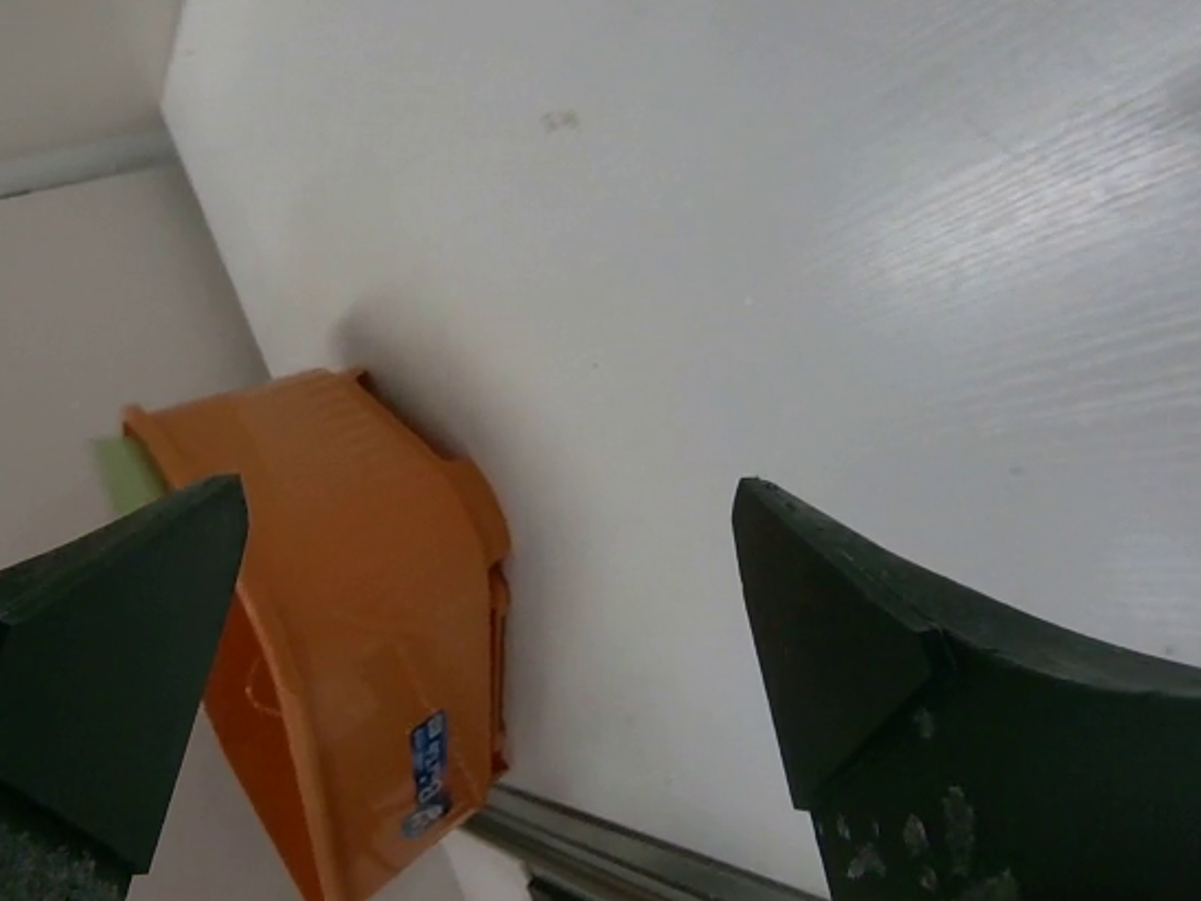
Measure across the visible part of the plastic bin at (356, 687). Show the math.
Physical span ≈ 35.0 cm
Edge pixels: (287, 380), (425, 850)
Span in the image = √((425 - 287)² + (850 - 380)²) = 490 px
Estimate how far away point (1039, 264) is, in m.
0.24
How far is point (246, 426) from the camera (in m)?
0.55
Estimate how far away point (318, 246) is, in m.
0.65
